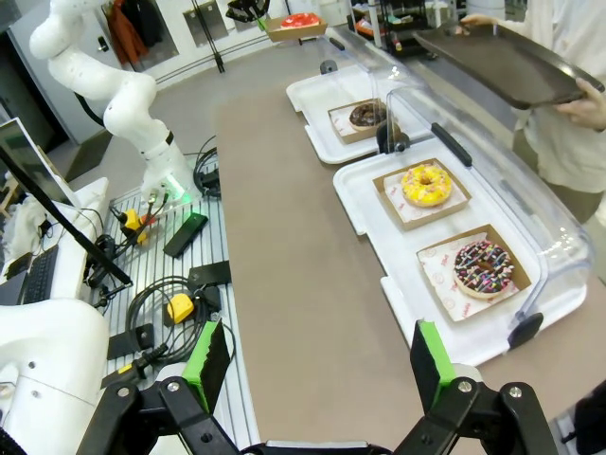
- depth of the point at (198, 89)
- ~341.0 cm.
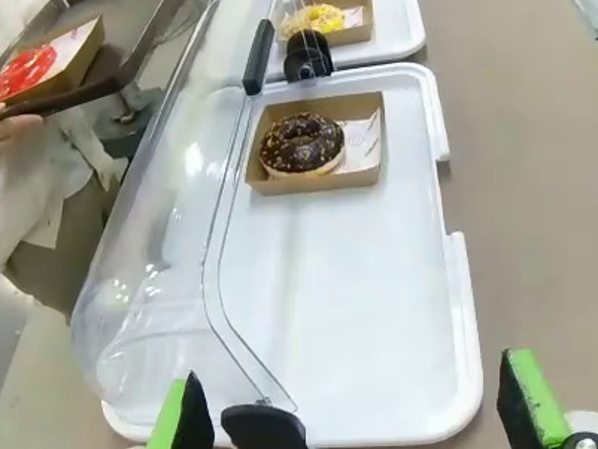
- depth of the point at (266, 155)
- ~57.0 cm.
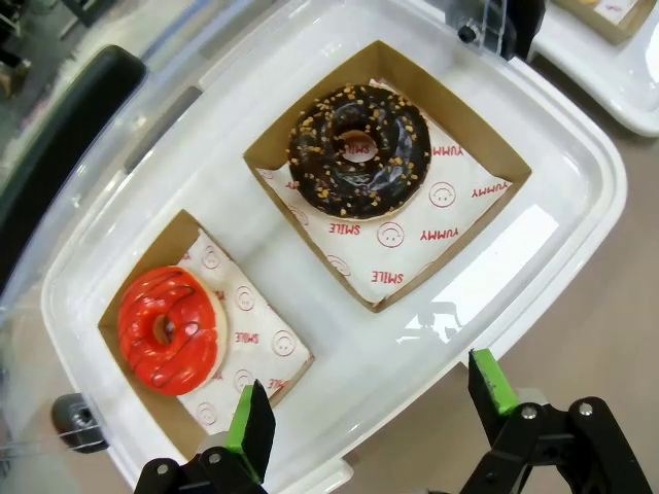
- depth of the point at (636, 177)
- ~21.1 cm.
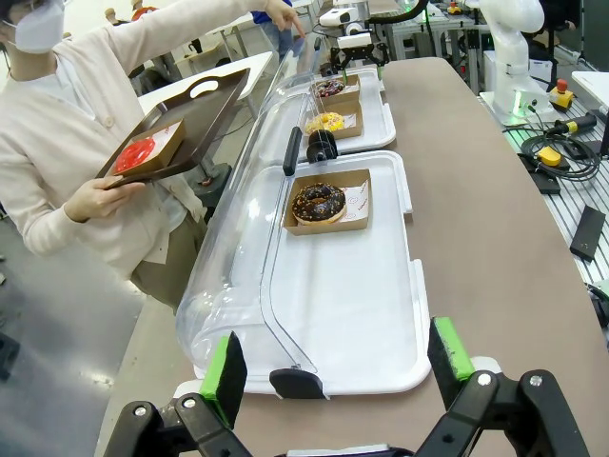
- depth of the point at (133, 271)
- ~77.9 cm.
